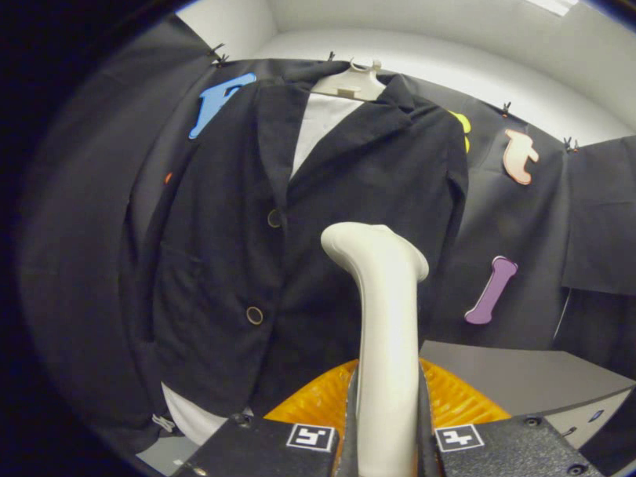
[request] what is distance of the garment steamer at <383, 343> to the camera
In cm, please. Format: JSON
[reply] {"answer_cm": 10.3}
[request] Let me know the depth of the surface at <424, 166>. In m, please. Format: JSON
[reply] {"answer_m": 0.235}
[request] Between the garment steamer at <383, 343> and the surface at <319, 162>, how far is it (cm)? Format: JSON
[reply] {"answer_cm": 18.6}
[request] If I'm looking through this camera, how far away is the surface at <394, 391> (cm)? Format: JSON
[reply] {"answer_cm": 8.2}
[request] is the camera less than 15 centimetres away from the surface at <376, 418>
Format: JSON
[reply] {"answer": true}
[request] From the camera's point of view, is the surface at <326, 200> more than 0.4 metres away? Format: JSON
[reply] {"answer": false}
